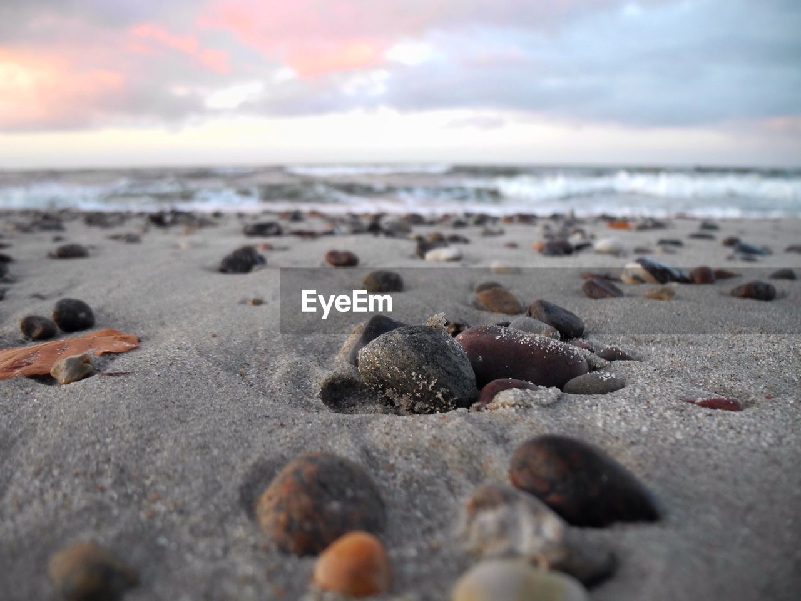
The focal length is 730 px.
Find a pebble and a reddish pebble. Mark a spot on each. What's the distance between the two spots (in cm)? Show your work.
Pebble: pixel (580, 481), depth ~ 20.5 cm
Reddish pebble: pixel (718, 403), depth ~ 26.7 cm
Difference in the image plane ~ 6.7 cm
Depth difference = 26.7 - 20.5 = 6.2 cm
Total distance = sqrt(difference in the image plane**2 + depth difference**2) = sqrt(6.7**2 + 6.2**2) = 9.1 cm
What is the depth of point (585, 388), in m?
0.29
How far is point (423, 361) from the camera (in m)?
0.28
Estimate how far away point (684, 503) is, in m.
0.21
